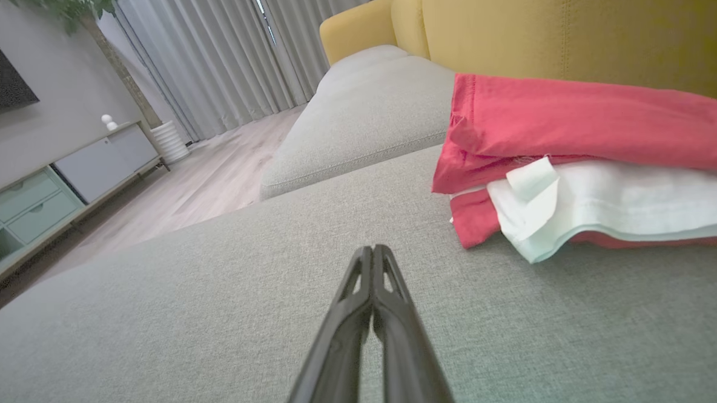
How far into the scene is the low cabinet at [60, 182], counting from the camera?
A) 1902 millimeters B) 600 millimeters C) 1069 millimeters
A
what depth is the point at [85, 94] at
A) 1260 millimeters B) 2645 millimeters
B
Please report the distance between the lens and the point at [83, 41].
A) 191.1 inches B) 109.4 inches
B
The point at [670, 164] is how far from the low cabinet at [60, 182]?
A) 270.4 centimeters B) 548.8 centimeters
A
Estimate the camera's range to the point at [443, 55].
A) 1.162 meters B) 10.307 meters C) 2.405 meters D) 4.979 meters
A
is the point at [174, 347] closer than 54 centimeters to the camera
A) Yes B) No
A
